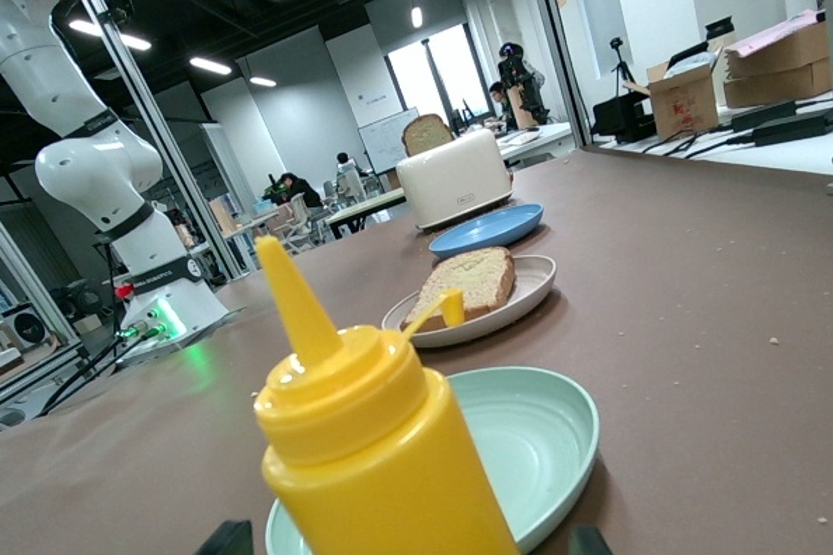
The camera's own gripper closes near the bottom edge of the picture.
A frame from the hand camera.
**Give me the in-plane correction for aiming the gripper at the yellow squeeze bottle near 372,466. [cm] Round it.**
1 left and 4 up

